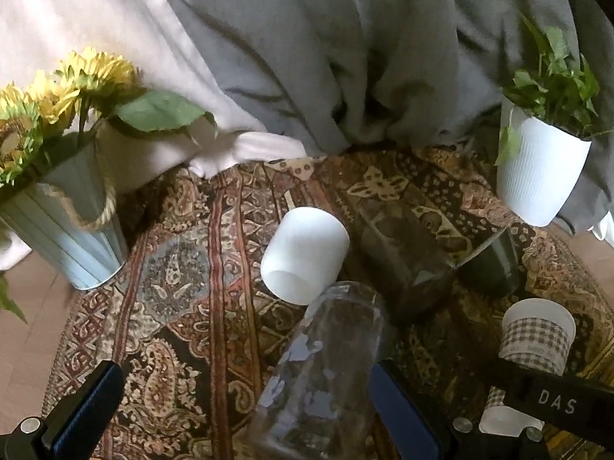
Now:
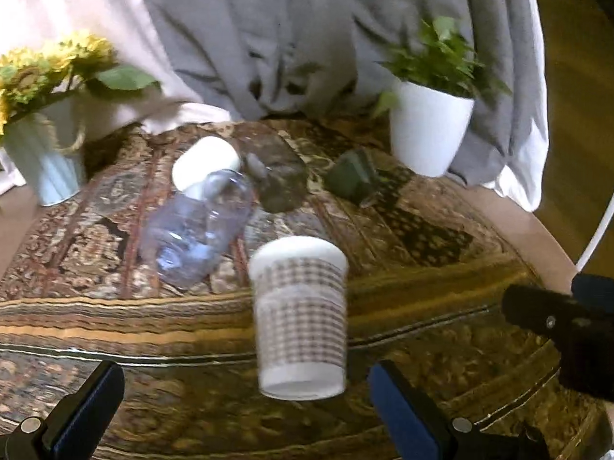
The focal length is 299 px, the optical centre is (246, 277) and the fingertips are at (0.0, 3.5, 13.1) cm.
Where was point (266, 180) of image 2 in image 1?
[404, 292]
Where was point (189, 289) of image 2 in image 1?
out of view
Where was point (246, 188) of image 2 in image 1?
[379, 310]
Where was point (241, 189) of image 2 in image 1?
[374, 315]
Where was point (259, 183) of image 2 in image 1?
[394, 296]
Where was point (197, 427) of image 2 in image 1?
out of view
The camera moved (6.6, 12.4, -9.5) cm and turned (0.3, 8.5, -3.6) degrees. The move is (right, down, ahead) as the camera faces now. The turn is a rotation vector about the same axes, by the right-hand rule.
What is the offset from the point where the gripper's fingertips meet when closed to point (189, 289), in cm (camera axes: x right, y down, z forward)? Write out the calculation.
Same point in image 1: out of view, so can't triangulate
Depth by eye ≈ 26.7 cm
Right of the camera = (x − centre x) × depth ÷ focal length = (189 − 246) × 26.7 ÷ 299 = -5.1 cm
Down from the camera = (y − centre y) × depth ÷ focal length = (289 − 277) × 26.7 ÷ 299 = 1.1 cm
Offset = (right, down, depth) − fingertips = (-5.1, 1.1, 26.7) − (0.0, 3.5, 13.1) = (-5.1, -2.4, 13.6) cm
Is that point where the fingertips would close? no
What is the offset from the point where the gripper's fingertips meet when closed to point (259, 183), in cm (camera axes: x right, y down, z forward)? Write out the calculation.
Same point in image 1: (394, 296)
Lens distortion: large, but it has little effect on this depth
Without the rotation = (394, 296) rotated by (-0.3, -8.5, 3.6) degrees = (341, 304)
Parallax in y = 304 − 183 = 121 px
Pixels from centre = 304 − 277 = 27 px
Depth = (focal length × move down − pixels from centre × move ahead) ÷ parallax = (299 × 12.4 − 27 × (-9.5)) ÷ 121 = (3707.6 − (-256.5)) ÷ 121 = 3964.1 ÷ 121 = 32.8 cm
Right of the camera ≈ 1.5 cm
Down from the camera ≈ -10.8 cm
Offset = (right, down, depth) − fingertips = (1.5, -10.8, 32.8) − (0.0, 3.5, 13.1) = (1.5, -14.3, 19.7) cm
Is that point where the fingertips would close? no
